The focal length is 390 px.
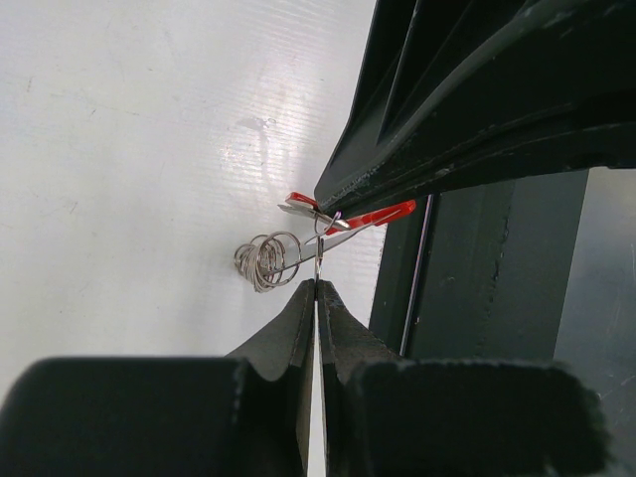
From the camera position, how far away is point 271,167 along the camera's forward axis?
0.953 feet

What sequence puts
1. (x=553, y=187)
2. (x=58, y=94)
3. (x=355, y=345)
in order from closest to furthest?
(x=355, y=345)
(x=58, y=94)
(x=553, y=187)

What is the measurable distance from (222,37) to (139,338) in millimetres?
226

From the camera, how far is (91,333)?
0.898ft

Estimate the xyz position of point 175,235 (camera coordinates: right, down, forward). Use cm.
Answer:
(-10.4, -0.7, 28.1)

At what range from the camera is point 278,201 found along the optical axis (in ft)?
0.959

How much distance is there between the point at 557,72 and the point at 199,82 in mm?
267

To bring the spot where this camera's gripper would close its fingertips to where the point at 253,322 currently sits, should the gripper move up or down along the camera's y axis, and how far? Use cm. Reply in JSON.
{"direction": "down", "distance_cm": 4.1}

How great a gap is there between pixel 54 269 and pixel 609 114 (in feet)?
1.023

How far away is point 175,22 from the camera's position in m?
0.275

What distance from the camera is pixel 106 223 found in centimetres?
27.3

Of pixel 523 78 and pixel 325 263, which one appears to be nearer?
pixel 523 78

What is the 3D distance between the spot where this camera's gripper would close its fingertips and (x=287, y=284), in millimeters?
148

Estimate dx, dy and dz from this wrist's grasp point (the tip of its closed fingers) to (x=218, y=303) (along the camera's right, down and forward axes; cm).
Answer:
(-7.4, 2.6, 13.8)

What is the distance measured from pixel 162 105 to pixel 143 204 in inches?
2.81

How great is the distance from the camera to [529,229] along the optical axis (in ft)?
1.061

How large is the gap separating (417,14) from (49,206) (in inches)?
10.82

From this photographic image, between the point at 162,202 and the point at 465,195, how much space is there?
23.4 cm

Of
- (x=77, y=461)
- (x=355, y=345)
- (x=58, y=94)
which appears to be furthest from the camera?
(x=58, y=94)

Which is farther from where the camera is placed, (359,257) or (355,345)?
(359,257)

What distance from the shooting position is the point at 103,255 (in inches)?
10.76

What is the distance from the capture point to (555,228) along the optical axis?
12.89 inches

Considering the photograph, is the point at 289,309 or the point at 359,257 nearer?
the point at 289,309

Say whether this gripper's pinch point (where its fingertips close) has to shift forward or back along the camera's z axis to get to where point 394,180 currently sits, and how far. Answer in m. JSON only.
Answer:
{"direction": "back", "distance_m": 0.043}

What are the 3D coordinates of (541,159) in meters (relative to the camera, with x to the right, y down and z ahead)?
(0.049, -0.019, 0.085)

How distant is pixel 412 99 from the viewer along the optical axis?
98 millimetres

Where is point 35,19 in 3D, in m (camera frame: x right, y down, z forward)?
(-0.192, -0.152, 0.261)
